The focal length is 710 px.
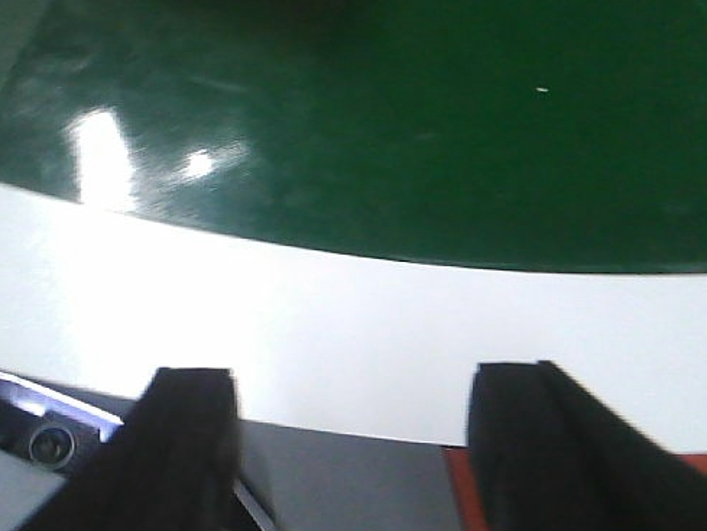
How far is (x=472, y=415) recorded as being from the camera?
0.11 metres

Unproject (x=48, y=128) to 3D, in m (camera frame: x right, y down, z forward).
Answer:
(-0.125, -0.057, 0.294)

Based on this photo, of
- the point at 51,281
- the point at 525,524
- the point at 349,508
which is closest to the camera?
the point at 525,524

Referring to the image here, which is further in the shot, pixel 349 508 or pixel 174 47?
pixel 349 508

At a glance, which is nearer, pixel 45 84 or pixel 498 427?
pixel 498 427

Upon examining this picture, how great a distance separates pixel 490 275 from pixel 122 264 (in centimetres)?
14.7

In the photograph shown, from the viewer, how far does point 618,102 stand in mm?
304

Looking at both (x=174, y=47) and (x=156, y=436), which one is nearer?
(x=156, y=436)

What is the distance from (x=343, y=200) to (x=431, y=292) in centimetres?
5.1

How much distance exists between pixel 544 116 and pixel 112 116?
0.18 m

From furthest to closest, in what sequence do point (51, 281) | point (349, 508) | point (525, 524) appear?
point (349, 508) → point (51, 281) → point (525, 524)

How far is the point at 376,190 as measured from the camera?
28.9cm

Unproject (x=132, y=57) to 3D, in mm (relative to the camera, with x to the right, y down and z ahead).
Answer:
(-94, -89, 302)

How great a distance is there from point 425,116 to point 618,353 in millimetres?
125

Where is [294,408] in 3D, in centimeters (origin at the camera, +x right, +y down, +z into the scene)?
(-2.3, 5.5, 27.7)

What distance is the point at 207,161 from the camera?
0.960 feet

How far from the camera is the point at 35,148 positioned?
29.1cm

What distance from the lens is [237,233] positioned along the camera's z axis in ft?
0.95

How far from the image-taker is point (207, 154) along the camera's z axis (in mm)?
293

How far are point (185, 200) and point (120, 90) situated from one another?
5.7cm

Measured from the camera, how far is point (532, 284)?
291 mm

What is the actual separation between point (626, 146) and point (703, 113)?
0.04 m

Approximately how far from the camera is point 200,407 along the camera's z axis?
9.8cm
